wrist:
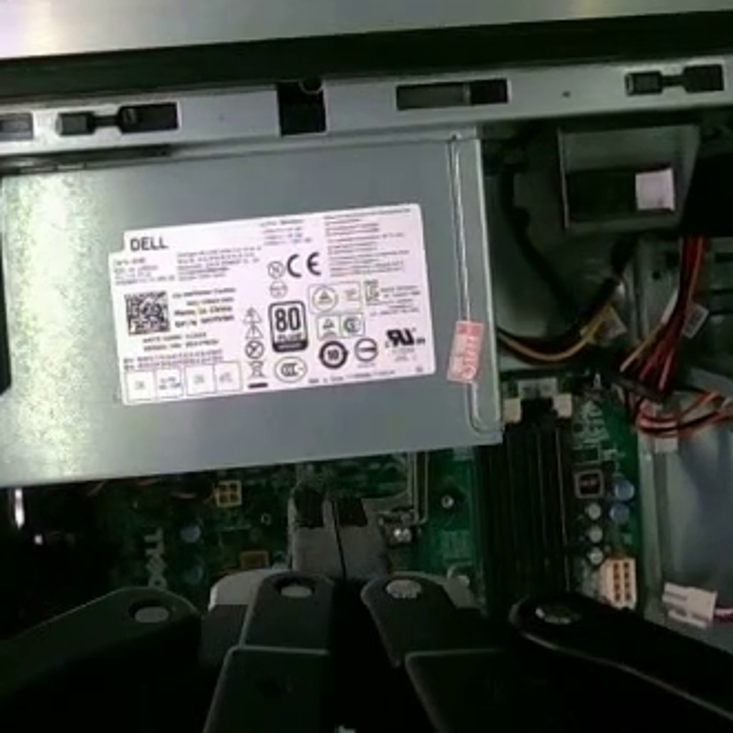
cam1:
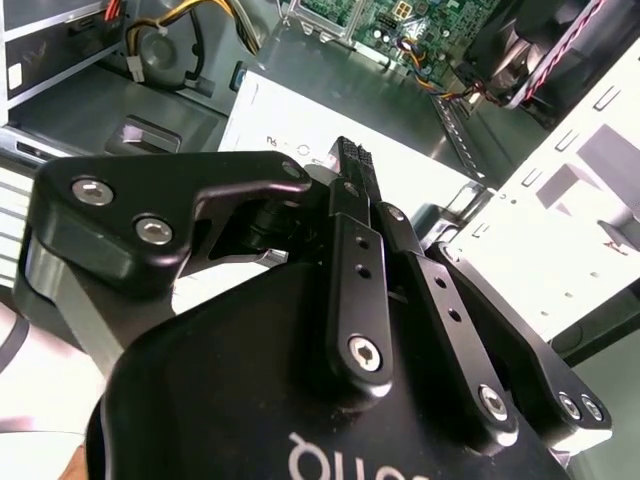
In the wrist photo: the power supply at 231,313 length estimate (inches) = 4.7
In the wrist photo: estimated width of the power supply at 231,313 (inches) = 3.0
